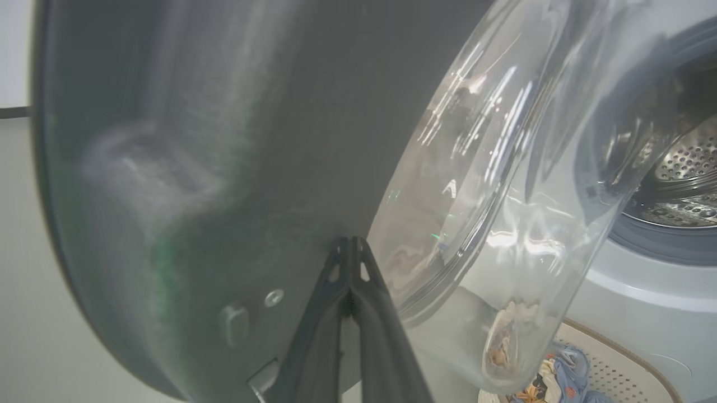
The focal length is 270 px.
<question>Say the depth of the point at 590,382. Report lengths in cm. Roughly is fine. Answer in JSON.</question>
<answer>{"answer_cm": 48}</answer>
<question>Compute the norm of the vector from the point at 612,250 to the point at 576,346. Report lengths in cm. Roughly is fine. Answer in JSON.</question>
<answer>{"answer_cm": 21}</answer>
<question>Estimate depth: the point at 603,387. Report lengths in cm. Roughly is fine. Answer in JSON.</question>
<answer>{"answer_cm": 47}</answer>
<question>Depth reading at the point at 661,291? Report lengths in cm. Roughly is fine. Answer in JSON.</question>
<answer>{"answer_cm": 42}</answer>
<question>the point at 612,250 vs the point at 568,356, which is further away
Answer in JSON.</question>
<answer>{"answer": "point at 568,356"}</answer>
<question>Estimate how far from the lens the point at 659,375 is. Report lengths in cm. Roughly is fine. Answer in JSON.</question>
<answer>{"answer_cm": 48}</answer>
